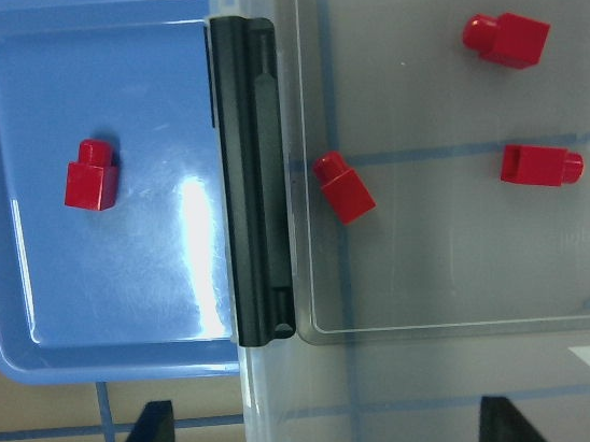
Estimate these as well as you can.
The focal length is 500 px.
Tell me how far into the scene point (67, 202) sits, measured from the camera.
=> 0.414 metres
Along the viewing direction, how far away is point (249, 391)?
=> 0.290 metres
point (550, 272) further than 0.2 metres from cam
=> Yes
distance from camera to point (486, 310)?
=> 0.456 metres
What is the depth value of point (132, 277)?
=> 0.456 metres
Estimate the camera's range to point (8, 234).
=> 0.447 metres
